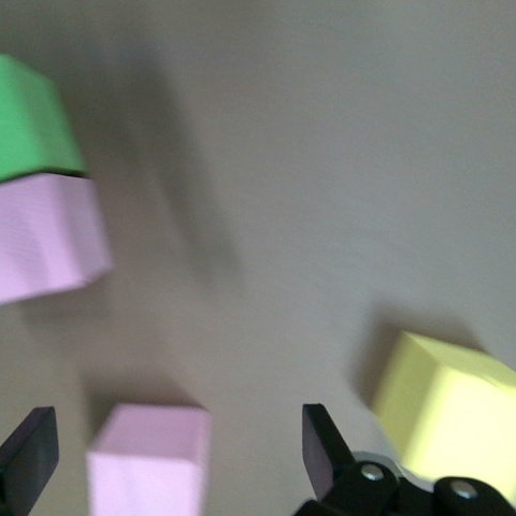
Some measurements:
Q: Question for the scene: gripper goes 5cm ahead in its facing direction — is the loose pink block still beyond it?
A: Yep
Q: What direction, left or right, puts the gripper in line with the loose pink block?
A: left
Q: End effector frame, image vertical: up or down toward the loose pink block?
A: down
